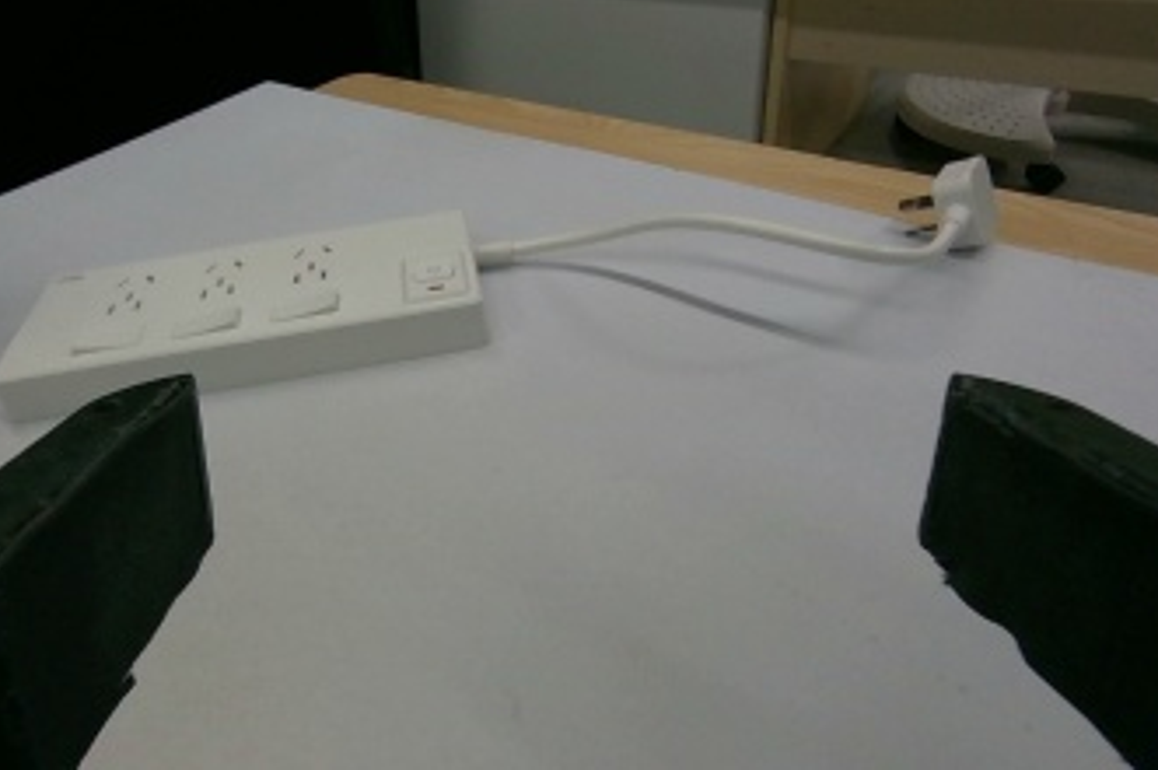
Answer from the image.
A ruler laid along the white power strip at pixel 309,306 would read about 21.2cm.
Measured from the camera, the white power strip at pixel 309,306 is 33.3cm away.
